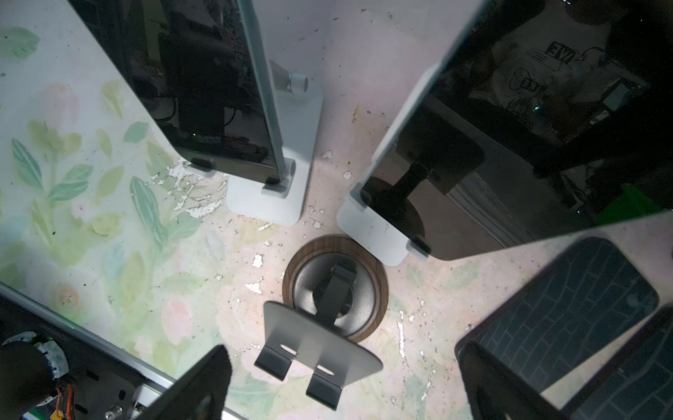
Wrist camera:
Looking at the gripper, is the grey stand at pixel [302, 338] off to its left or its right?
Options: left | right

left

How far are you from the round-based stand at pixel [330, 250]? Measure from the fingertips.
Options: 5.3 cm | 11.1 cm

11.1 cm

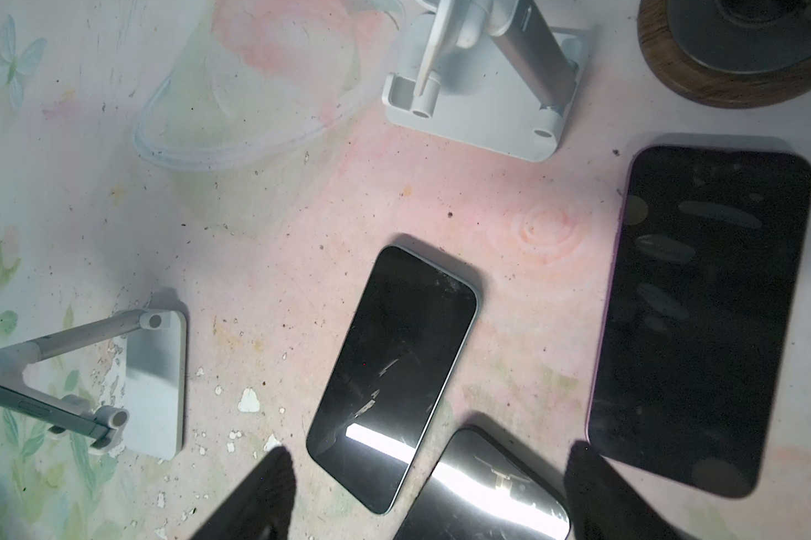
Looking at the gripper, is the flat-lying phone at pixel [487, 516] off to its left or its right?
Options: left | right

right

